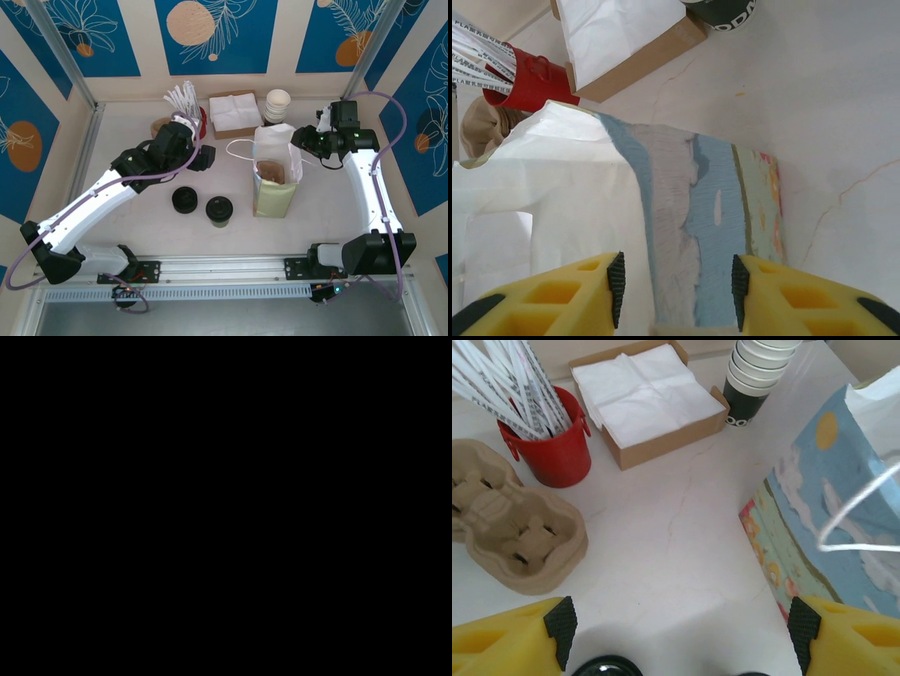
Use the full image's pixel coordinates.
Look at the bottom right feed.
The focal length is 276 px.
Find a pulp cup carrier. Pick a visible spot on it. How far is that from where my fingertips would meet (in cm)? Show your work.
Where the fingertips would meet: at (681, 610), depth ≈ 9.4 cm
Pulp cup carrier: at (515, 529), depth ≈ 32.6 cm
Forward = object depth - fingertip depth = 32.6 - 9.4 = 23.2 cm
Right of the fingertips ≈ -19.4 cm
Down from the fingertips ≈ -0.9 cm
Total distance = sqrt(forward^2 + right^2 + down^2) = sqrt(23.2^2 + (-19.4)^2 + (-0.9)^2) = 30.3 cm
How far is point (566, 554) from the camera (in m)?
0.297
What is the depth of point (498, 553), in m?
0.297
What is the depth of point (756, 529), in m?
0.395
